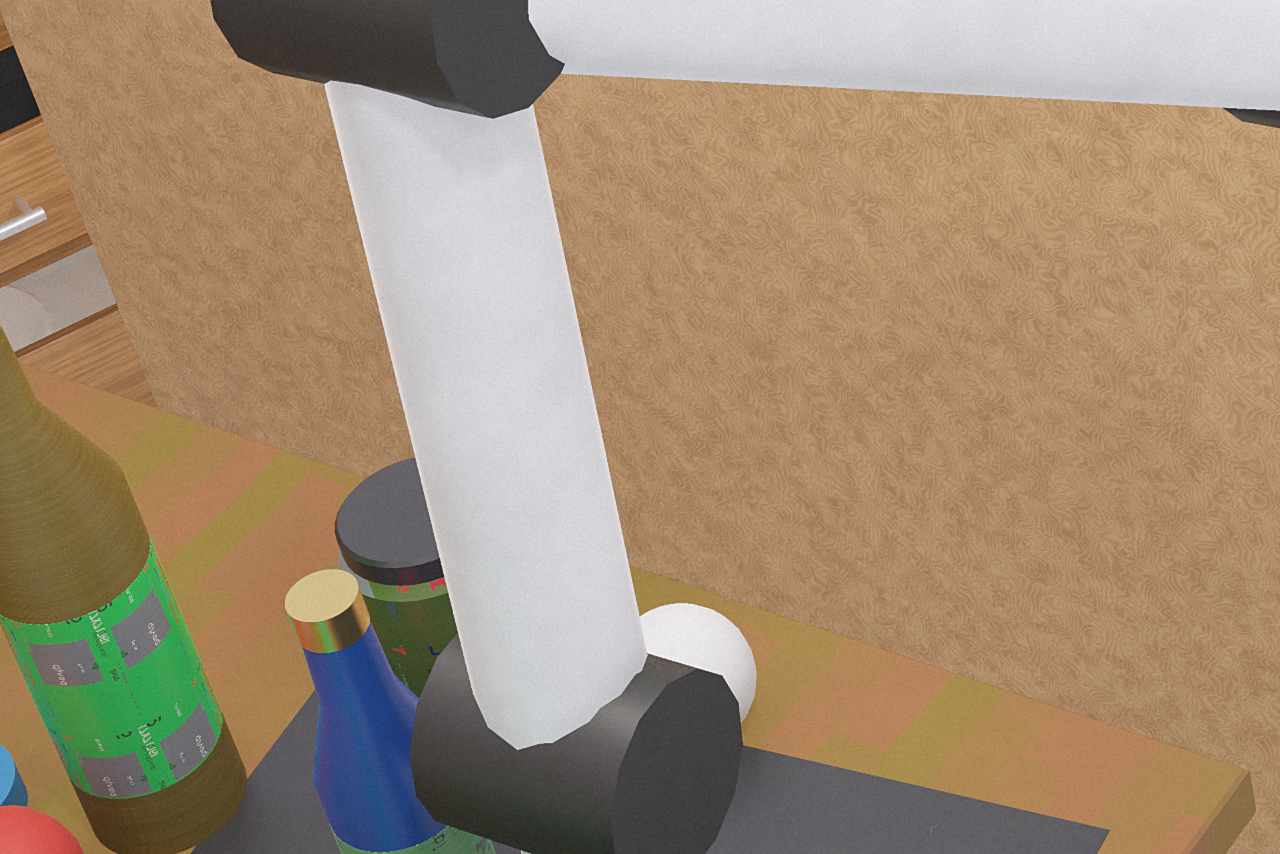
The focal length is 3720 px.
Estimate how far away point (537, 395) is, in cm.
131.2
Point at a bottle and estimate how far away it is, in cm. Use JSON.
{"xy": [363, 728], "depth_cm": 148.4}
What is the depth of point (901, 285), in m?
2.090
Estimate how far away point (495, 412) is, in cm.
131.0
